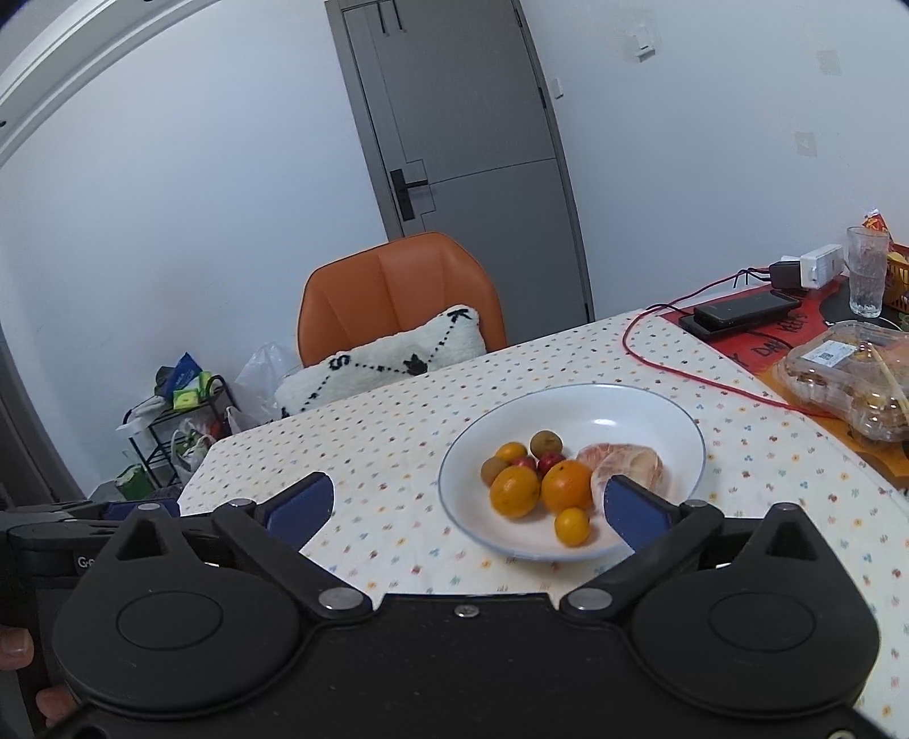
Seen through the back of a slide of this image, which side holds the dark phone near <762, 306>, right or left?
left
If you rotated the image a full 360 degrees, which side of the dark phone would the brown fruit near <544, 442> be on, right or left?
left
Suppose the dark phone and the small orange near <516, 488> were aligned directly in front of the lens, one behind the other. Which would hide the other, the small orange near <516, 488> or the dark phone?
the small orange
